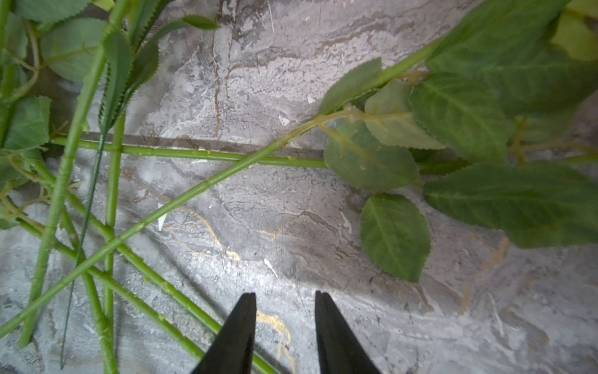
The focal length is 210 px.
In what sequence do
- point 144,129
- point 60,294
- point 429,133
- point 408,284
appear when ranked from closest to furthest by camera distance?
point 429,133
point 408,284
point 144,129
point 60,294

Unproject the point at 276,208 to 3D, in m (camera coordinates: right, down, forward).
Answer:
(-0.007, 0.014, 0.135)

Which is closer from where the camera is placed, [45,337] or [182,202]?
[182,202]

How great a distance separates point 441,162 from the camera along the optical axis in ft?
0.371

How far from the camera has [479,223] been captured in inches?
4.18

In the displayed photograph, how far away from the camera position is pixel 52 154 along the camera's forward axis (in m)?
0.167

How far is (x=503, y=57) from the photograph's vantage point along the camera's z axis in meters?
0.100

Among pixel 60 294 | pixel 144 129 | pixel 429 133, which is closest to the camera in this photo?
pixel 429 133

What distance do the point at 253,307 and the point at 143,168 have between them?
125 millimetres

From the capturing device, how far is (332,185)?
0.417ft

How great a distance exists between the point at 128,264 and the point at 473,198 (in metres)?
0.226

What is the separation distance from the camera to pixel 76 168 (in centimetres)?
16.4

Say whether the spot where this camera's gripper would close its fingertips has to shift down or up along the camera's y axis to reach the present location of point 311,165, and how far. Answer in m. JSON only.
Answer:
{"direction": "up", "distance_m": 0.061}

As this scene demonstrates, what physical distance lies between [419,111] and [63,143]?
0.232 m

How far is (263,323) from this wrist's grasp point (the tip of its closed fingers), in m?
0.060

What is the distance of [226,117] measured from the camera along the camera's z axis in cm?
13.8

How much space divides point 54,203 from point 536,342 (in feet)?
0.920

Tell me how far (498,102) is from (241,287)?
0.565ft

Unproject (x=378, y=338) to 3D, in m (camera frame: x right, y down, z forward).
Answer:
(0.056, 0.087, 0.127)

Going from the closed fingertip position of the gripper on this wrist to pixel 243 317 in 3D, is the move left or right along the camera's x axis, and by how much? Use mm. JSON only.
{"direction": "left", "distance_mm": 17}

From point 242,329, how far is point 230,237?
7.5 cm

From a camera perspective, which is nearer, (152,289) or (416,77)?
(416,77)

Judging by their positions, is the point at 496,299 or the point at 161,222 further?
the point at 161,222

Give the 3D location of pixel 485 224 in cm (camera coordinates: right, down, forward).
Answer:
(10.0, 1.9, 10.5)

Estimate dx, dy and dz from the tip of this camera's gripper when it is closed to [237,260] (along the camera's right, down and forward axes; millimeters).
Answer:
(-35, -3, 46)

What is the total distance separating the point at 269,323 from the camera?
139 mm

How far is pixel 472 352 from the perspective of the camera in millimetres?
117
